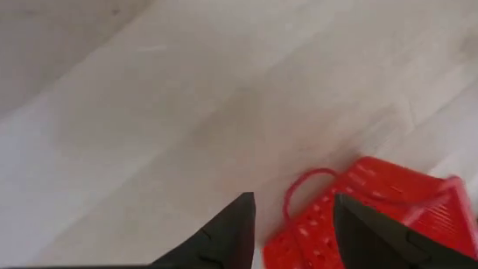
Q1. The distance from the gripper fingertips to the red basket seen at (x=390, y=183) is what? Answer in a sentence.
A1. From the end effector fingertips to the red basket seen at (x=390, y=183) it is 2.3 in.

